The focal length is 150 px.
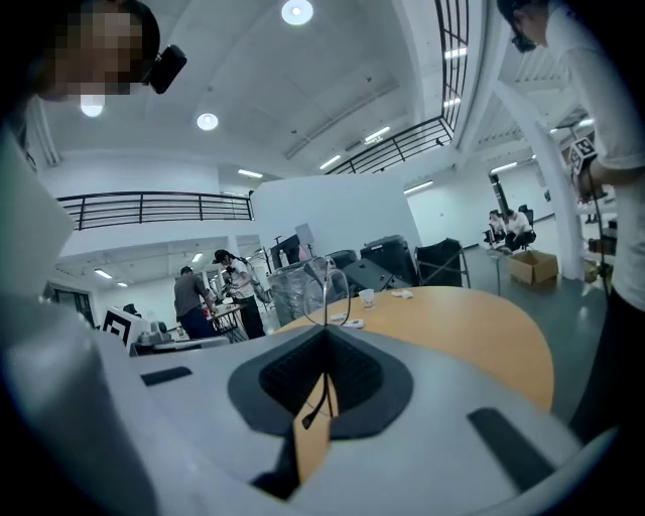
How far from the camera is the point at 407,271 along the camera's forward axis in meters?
1.589

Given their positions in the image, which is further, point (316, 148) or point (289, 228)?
point (316, 148)

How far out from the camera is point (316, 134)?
17.336 feet

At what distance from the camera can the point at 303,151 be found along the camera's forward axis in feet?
20.164

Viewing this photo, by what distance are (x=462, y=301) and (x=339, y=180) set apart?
9.048ft

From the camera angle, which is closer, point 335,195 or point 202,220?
point 335,195

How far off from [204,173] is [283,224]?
10.813 ft

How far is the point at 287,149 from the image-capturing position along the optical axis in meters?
5.880

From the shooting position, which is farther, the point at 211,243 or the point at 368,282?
the point at 211,243

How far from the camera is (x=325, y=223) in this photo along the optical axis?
2.930m

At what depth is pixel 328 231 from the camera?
9.525 ft

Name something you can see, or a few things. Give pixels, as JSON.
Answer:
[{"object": "lenses", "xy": [319, 293]}]

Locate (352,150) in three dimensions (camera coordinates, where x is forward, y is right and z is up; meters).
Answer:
(6.179, 1.270, 4.698)

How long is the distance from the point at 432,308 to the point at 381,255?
121.2cm

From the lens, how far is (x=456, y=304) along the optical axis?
44.6 cm

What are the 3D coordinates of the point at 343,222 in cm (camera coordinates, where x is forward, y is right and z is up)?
(272.1, 33.8, 55.6)

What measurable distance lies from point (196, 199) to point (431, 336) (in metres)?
5.265

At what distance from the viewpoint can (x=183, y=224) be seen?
3.012 meters
